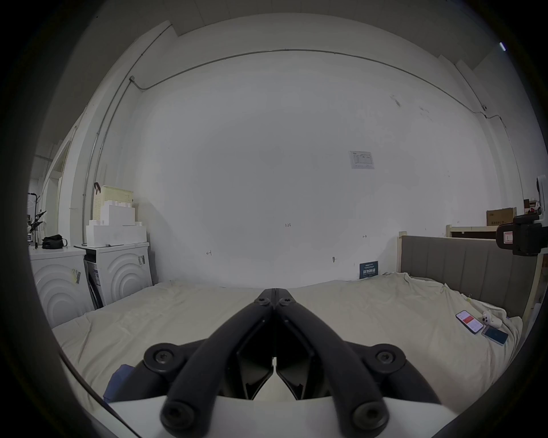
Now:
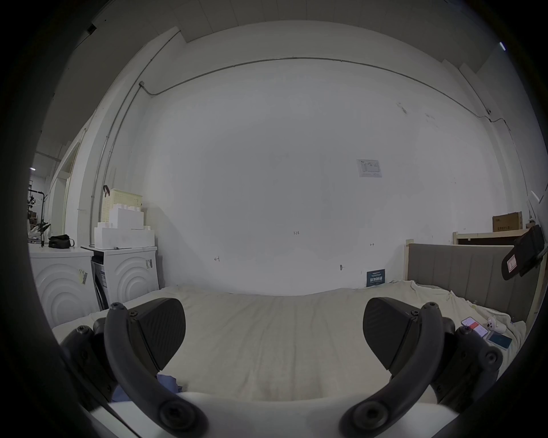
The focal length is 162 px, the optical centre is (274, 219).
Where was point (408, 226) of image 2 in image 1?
[401, 218]
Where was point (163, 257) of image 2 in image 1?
[155, 252]
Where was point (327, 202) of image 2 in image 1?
[319, 193]
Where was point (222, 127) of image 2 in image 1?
[213, 119]
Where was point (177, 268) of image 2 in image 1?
[170, 263]
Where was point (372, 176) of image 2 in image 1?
[364, 168]
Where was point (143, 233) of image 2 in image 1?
[135, 229]
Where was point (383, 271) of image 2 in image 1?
[376, 263]
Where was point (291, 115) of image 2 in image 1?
[283, 107]
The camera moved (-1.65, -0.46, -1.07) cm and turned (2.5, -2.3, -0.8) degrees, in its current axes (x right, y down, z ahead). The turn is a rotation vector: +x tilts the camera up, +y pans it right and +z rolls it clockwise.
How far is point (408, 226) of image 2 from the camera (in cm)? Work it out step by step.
In image 1: (401, 218)
Lens distortion: too large to triangulate
Depth by eye: about 109.4 cm
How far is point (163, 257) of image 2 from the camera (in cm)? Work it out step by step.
In image 1: (155, 252)
Lens distortion: too large to triangulate
Depth by eye: about 129.9 cm
